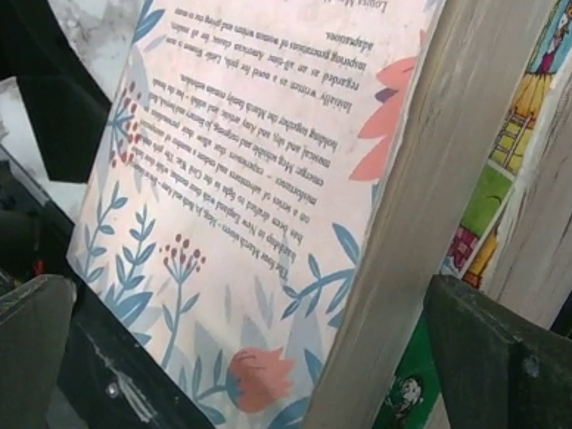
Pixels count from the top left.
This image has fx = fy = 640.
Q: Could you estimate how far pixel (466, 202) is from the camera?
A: 14.7 centimeters
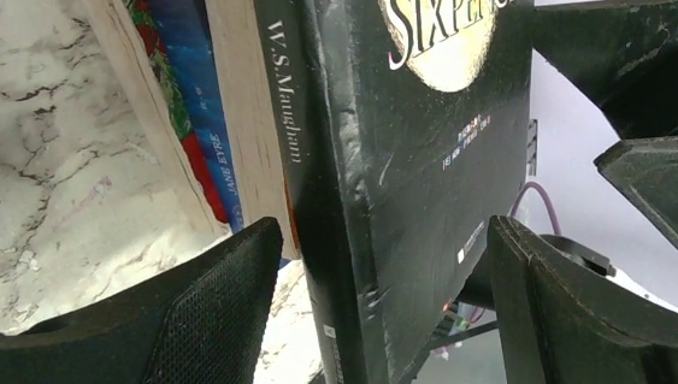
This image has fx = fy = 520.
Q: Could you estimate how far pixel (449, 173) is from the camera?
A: 17.1 centimeters
